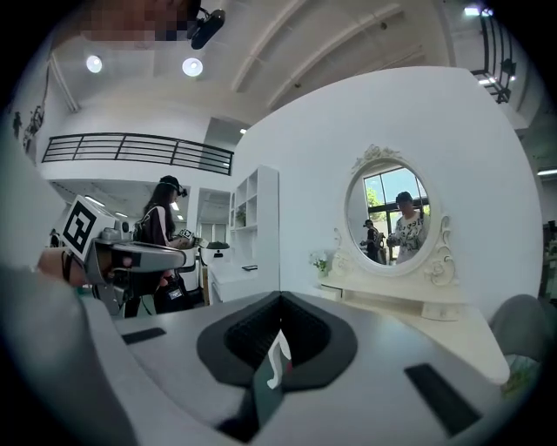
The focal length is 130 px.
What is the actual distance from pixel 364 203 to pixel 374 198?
68 millimetres

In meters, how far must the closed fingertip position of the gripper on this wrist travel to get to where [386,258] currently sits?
0.745

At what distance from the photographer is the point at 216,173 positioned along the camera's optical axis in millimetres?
2983

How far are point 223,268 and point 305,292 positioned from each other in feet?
3.317

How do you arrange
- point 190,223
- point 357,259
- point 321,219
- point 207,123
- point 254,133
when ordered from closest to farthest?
point 357,259 → point 321,219 → point 254,133 → point 190,223 → point 207,123

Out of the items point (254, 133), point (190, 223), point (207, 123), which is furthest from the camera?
point (207, 123)

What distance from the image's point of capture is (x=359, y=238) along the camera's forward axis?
70.8 centimetres

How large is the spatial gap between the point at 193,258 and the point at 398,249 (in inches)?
102.80

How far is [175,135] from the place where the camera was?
2.589 meters

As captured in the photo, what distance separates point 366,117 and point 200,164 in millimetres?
3519

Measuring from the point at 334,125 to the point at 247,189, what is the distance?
3.485 feet

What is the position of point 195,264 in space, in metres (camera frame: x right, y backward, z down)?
(-1.501, -2.027, 0.674)

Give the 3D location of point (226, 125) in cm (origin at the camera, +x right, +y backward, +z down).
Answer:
(-181.5, -359.4, -338.9)

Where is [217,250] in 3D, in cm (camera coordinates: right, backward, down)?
(-110.6, -213.3, 42.5)

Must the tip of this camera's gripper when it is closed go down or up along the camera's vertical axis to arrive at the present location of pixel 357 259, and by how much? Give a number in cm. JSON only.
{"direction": "down", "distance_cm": 13.3}

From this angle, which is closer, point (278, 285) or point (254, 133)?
point (278, 285)

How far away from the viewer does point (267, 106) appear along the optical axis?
156.28 inches

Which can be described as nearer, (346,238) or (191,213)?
(346,238)

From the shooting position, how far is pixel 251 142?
2.220 meters

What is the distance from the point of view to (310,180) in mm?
1028

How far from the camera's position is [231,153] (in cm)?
329.6

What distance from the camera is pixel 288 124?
1313 mm

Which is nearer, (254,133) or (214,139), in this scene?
(254,133)

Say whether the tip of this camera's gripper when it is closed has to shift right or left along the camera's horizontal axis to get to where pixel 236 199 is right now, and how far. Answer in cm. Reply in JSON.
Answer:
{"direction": "left", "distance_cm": 60.4}

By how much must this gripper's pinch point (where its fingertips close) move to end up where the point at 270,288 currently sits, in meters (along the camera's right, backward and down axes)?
(-0.099, -1.134, 0.575)

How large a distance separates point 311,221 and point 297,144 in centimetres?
78.9

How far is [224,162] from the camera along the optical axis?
10.464ft
